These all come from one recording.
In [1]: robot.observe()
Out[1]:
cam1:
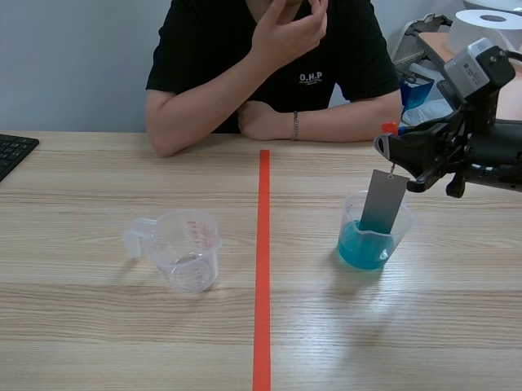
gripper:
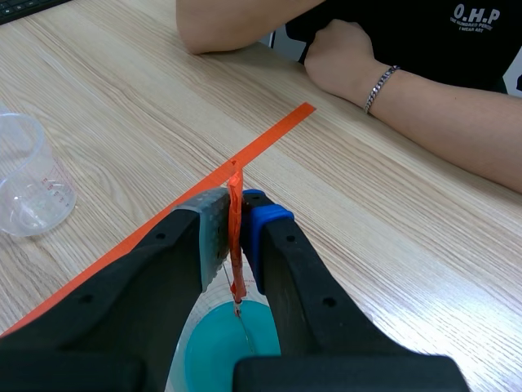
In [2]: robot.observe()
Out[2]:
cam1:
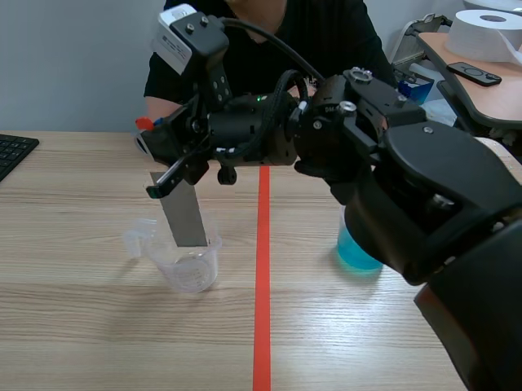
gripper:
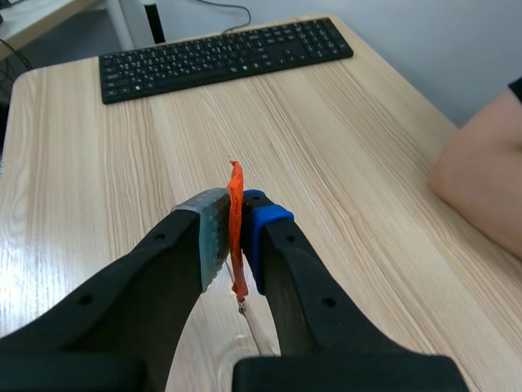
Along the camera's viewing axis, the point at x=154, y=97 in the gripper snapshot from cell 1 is 43.1 centimeters out.
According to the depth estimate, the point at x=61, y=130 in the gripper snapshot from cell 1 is 39.8 centimeters from the camera.
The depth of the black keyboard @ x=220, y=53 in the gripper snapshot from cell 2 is 53.5 centimeters.
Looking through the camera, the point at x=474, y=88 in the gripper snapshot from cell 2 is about 63.5 centimeters away.
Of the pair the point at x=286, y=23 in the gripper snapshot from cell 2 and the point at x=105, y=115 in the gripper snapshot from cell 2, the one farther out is the point at x=286, y=23 in the gripper snapshot from cell 2.
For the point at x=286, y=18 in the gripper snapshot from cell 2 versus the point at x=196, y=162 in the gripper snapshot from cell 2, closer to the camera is the point at x=196, y=162 in the gripper snapshot from cell 2.
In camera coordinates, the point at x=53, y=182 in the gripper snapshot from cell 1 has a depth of 28.4 centimeters.
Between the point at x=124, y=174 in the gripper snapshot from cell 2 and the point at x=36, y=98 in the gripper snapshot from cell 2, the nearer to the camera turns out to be the point at x=124, y=174 in the gripper snapshot from cell 2.
